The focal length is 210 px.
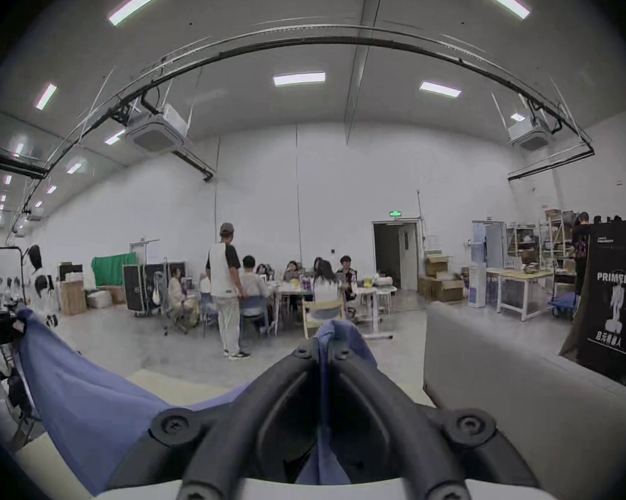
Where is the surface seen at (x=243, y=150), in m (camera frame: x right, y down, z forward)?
(-2.244, -3.155, 5.963)

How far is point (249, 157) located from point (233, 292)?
502.3cm

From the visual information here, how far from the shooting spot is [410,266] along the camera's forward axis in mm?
6174

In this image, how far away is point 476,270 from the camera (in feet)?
11.271

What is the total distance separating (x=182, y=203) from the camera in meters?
5.972

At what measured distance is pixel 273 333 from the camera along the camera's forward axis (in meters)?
3.264

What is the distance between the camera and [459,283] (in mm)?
4194

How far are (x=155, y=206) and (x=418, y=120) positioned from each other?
31.087 ft

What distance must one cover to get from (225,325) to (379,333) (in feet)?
7.176

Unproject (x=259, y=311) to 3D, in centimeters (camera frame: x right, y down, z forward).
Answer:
(-76.9, 87.3, 284.3)

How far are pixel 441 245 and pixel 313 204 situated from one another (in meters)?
4.178

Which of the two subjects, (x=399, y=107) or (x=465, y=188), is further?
(x=465, y=188)

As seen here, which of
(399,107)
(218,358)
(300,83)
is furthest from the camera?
(399,107)

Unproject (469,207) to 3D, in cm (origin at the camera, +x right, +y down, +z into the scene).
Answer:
(533.9, -150.5, 575.2)

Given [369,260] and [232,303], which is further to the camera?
[369,260]

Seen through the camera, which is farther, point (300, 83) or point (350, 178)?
point (350, 178)

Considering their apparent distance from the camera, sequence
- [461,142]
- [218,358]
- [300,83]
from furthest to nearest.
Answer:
[461,142]
[300,83]
[218,358]

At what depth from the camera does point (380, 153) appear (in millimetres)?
5840

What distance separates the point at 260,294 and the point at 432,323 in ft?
7.817

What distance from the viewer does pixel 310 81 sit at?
3992mm

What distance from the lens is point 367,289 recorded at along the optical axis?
2.904m

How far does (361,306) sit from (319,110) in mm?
5604

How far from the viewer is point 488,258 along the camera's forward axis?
637.2 centimetres
